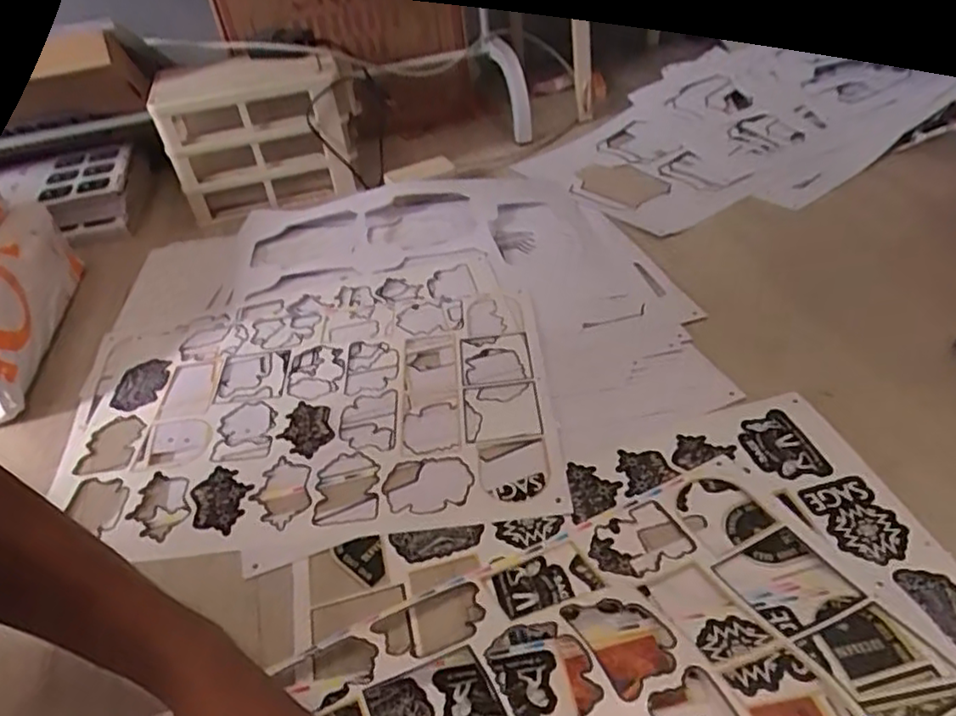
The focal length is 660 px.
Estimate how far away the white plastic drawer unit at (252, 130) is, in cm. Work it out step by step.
Edges: (147, 109), (357, 109)
Actual size ≈ 32.4 cm
Apparent size = 357 - 147 = 210 px
Depth = focal length * actual size / apparent size = 660 * 32.4 / 210 = 101.8 cm
